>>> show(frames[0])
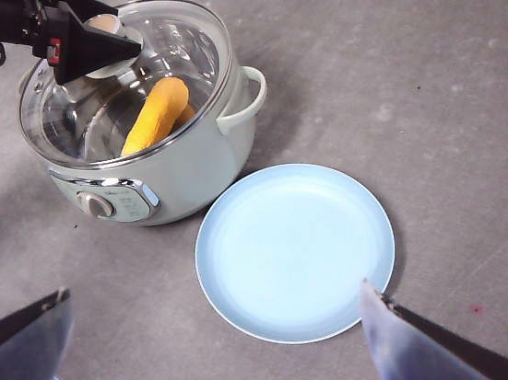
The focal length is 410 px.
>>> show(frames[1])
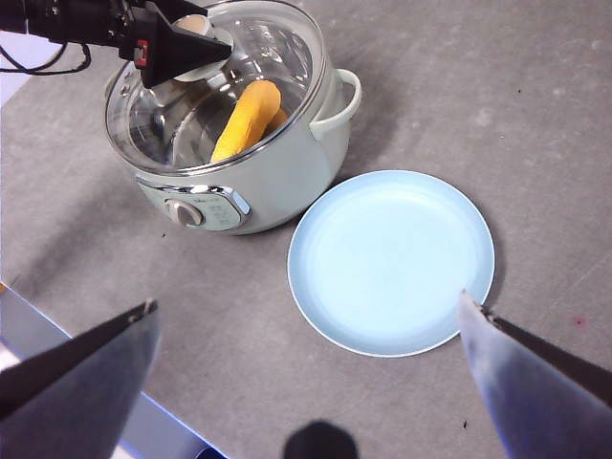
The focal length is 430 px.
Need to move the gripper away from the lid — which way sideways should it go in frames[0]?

right

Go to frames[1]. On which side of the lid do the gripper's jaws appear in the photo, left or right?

right

